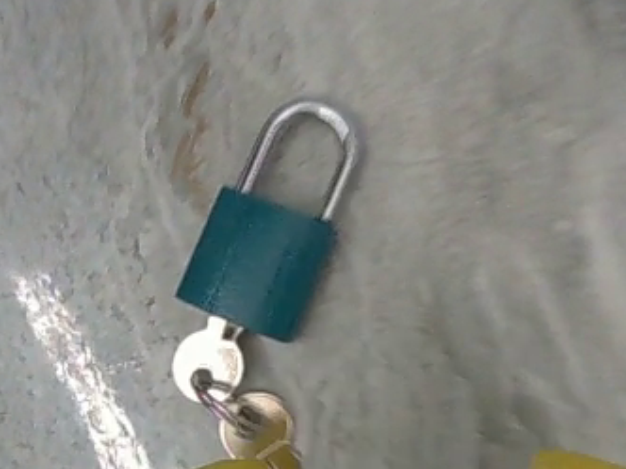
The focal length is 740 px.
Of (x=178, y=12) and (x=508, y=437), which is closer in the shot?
(x=508, y=437)

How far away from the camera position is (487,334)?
0.469 ft

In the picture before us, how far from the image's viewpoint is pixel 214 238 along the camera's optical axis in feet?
0.486

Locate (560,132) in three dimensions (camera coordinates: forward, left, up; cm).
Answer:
(14.5, -5.1, 2.1)

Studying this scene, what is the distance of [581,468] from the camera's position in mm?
83

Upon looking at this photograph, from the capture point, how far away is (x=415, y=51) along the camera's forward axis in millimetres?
154

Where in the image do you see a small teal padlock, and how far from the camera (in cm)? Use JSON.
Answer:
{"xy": [261, 260], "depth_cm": 14.6}

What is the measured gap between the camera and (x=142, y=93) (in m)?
0.165

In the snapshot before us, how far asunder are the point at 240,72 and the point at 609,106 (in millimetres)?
78

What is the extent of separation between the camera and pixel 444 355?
0.144 metres

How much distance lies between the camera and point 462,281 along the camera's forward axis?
0.145 m

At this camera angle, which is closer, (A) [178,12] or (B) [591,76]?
(B) [591,76]

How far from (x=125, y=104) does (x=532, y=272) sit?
9.4 cm

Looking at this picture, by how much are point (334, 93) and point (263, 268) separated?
4.1 cm

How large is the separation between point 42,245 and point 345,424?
7.5cm

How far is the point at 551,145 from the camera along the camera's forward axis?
145 millimetres

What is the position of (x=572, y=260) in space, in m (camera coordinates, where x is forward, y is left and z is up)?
(0.141, -0.051, -0.005)
